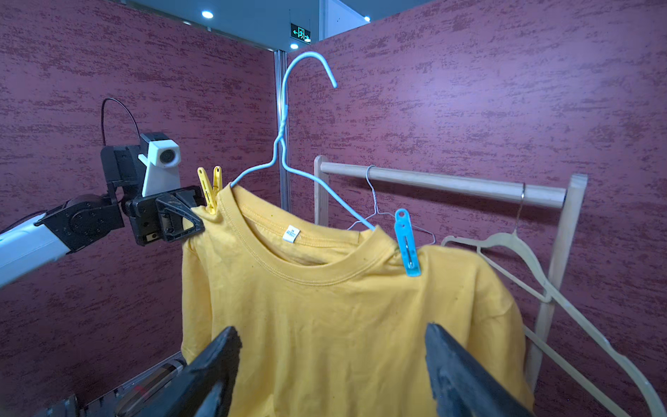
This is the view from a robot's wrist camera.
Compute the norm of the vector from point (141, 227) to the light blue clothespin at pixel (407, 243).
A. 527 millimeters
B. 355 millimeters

B

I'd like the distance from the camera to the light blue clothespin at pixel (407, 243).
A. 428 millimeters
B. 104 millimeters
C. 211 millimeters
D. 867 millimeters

C

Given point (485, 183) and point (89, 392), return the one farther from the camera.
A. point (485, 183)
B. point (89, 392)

B

